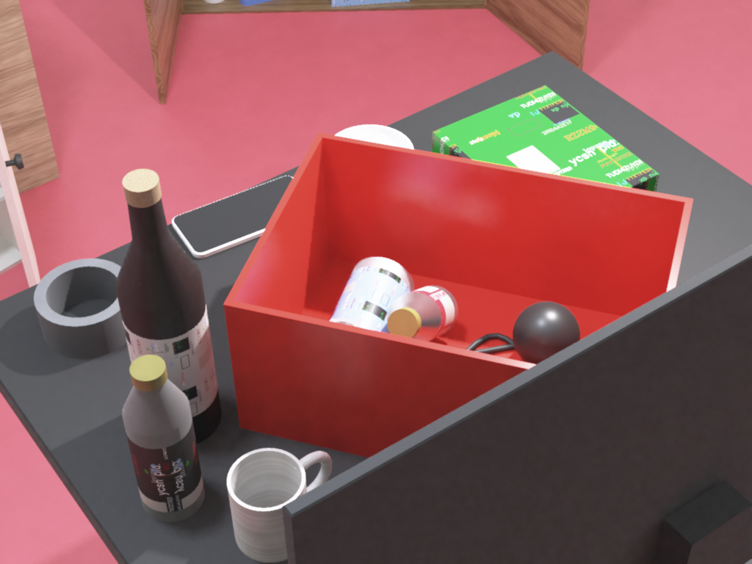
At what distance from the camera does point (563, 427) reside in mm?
693

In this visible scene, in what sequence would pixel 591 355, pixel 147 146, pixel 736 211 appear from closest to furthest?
1. pixel 591 355
2. pixel 736 211
3. pixel 147 146

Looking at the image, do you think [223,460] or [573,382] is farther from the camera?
[223,460]

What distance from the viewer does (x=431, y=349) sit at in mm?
1113

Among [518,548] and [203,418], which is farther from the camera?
[203,418]

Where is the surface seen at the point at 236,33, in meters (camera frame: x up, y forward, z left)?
(0.605, 3.168, 0.341)

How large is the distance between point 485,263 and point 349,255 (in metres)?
0.155

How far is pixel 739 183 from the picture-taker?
152.9cm

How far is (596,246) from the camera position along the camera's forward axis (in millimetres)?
1316

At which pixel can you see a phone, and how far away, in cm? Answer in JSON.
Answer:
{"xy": [230, 219], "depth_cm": 148.3}

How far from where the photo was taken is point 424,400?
1161 millimetres

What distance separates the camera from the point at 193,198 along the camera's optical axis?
8.925ft

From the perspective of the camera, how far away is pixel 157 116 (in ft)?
9.609

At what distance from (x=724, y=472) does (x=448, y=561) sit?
25.3 cm

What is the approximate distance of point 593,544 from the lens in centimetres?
80.7

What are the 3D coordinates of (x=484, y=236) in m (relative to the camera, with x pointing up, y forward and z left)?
(0.047, 1.352, -0.113)

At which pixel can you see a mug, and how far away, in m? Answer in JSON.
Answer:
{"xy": [267, 489], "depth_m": 1.191}

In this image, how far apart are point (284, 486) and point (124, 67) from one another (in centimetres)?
207.0

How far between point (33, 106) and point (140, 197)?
166.6cm
